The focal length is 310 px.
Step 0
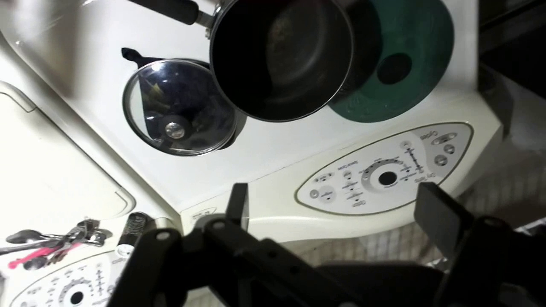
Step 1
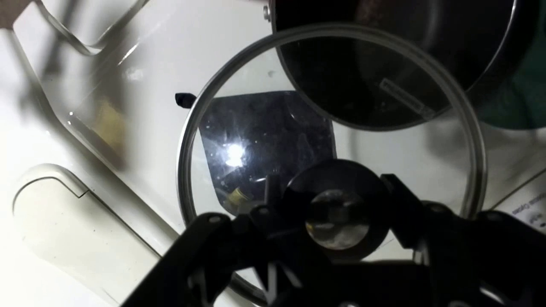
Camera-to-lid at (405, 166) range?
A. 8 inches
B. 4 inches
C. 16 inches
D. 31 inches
C.

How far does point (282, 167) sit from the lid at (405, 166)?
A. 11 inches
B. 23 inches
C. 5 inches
A.

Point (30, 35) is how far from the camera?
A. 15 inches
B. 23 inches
A.

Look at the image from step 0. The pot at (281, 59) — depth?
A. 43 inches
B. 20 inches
B.

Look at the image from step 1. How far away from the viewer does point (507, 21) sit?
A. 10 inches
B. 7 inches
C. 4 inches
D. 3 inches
A.

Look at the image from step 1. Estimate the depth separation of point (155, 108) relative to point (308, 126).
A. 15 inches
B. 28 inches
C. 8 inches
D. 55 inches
C.

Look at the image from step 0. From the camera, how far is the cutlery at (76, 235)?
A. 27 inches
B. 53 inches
A.

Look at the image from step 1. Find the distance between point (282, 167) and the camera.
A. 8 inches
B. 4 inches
A.

